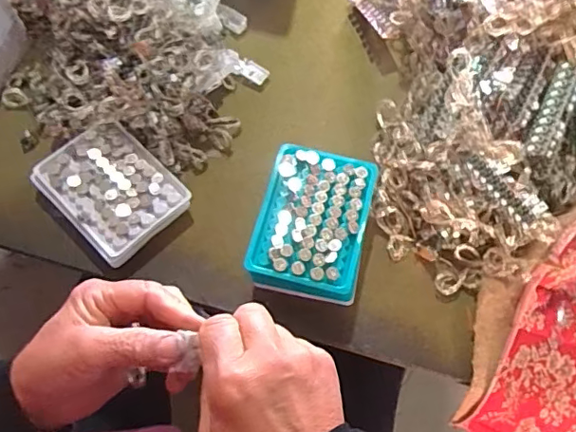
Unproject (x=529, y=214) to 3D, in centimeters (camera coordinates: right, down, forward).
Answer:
(20.0, -0.2, 43.3)

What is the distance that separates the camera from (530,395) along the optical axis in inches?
17.77

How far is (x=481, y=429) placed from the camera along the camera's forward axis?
479 mm

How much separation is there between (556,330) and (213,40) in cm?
45.5

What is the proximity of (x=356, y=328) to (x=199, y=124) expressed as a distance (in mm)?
261

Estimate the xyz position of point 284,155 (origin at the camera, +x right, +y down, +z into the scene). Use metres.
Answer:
(-0.003, -0.058, 0.510)

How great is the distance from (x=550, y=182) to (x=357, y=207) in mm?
191

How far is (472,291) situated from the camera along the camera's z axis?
49.5 cm

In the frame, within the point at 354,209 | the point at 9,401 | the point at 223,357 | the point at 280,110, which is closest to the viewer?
the point at 223,357

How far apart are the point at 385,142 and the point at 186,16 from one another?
24.7 centimetres

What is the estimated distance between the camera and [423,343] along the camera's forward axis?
1.576 ft

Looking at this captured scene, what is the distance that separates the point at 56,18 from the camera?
55.4cm

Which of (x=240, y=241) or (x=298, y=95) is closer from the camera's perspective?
(x=240, y=241)

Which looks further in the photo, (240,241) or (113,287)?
(240,241)

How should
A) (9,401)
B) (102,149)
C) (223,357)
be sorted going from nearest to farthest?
1. (223,357)
2. (9,401)
3. (102,149)

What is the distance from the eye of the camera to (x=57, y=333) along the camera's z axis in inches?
13.88

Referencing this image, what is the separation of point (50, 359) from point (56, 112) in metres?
0.298

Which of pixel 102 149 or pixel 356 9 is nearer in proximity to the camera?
pixel 102 149

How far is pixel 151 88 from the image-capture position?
0.535m

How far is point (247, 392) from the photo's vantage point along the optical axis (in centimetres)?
28.2

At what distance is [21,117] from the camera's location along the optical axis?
579 mm

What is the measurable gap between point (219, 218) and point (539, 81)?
338 mm

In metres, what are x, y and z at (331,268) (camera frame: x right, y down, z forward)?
(0.038, 0.045, 0.460)
